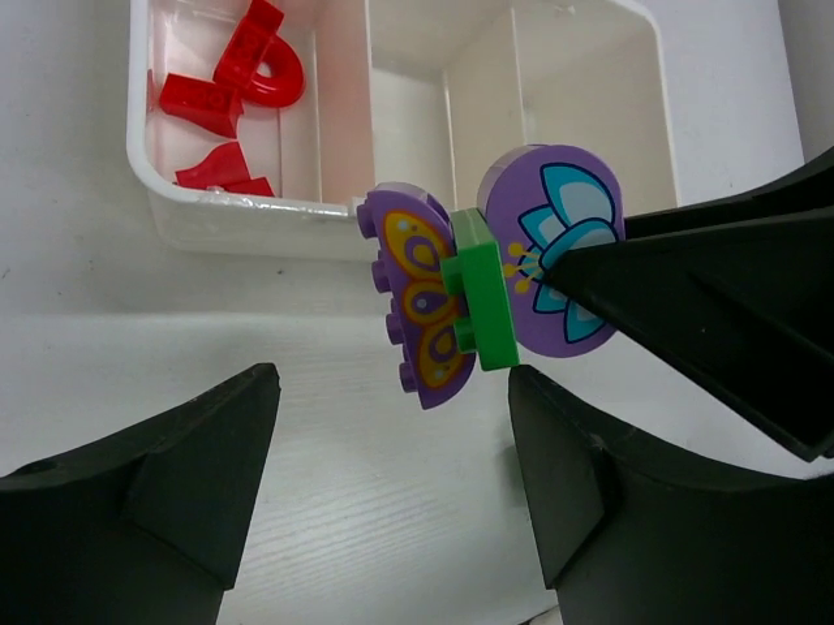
To bring the purple flower brick near (560,248) to the purple butterfly brick near (424,306), is the motion to the right or to the left in the image? Format: JSON
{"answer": "left"}
In terms of horizontal position, does the green brick near (480,293) sit left of the gripper? Format: JSON
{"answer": false}
